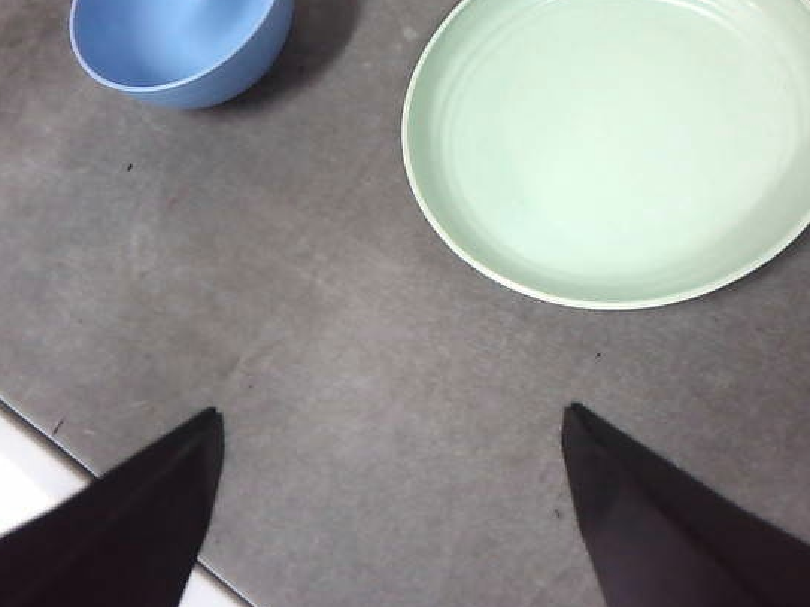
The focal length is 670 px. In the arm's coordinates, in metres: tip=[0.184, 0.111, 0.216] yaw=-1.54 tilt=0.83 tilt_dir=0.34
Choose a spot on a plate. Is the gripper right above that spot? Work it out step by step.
Plate: at (627, 112)
Going straight down, the gripper lands at: (529, 507)
Gap right in the image ≈ 0.064 m
Gap up in the image ≈ 0.186 m
Image right, in the arm's axes = (cos(yaw), sin(yaw)) = (cos(-1.54), sin(-1.54)) = (0.031, -1.000)
Image up, in the arm's axes = (-sin(yaw), cos(yaw)) = (1.000, 0.031)
Move = gap right * image right + gap up * image up = 0.064 * (0.031, -1.000) + 0.186 * (1.000, 0.031) = (0.188, -0.058) m
New position = tip + move = (0.184, 0.111) + (0.188, -0.058) = (0.372, 0.053) m
Distance to move = sqrt(0.188^2 + (-0.058)^2) = 0.197 m
Lined up (within 0.02 m)? 0.197 >= 0.02, so no
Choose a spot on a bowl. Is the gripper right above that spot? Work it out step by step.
Bowl: at (187, 23)
Going straight down, the gripper lands at: (529, 507)
Gap right in the image ≈ -0.191 m
Gap up in the image ≈ 0.292 m
Image right, in the arm's axes = (cos(yaw), sin(yaw)) = (cos(-1.54), sin(-1.54)) = (0.031, -1.000)
Image up, in the arm's axes = (-sin(yaw), cos(yaw)) = (1.000, 0.031)
Move = gap right * image right + gap up * image up = -0.191 * (0.031, -1.000) + 0.292 * (1.000, 0.031) = (0.286, 0.200) m
New position = tip + move = (0.184, 0.111) + (0.286, 0.200) = (0.470, 0.311) m
Distance to move = sqrt(0.286^2 + 0.200^2) = 0.349 m
Lined up (within 0.02 m)? 0.349 >= 0.02, so no
